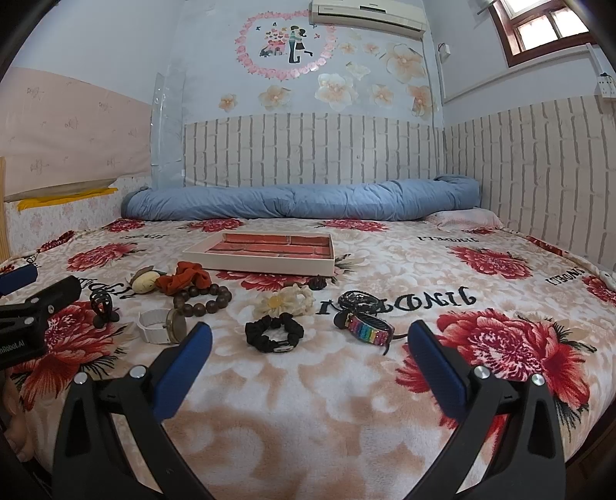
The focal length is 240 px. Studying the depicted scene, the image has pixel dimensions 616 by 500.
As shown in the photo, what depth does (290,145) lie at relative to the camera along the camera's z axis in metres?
1.39

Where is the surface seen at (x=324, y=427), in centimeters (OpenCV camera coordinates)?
(1.2, 13.0, 14.1)

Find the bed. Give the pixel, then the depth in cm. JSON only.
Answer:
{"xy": [308, 404], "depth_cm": 16.4}

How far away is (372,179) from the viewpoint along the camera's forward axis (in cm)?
145.9

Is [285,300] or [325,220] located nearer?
[285,300]

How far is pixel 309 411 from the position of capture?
156mm

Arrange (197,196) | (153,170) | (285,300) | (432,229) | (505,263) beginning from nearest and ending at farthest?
(285,300)
(505,263)
(432,229)
(197,196)
(153,170)

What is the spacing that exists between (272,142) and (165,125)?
2.700ft

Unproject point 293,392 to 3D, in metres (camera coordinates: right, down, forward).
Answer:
(-0.013, 0.119, 0.176)

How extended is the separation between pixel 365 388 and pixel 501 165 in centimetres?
125.3

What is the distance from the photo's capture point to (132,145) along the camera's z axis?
1.06 m

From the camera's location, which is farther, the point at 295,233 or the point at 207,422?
the point at 295,233

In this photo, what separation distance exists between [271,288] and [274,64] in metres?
1.56

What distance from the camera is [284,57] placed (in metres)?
1.20

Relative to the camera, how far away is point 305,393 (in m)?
0.18

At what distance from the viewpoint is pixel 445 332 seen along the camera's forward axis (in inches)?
10.02

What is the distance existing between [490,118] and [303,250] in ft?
4.04

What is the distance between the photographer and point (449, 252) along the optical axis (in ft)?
1.98
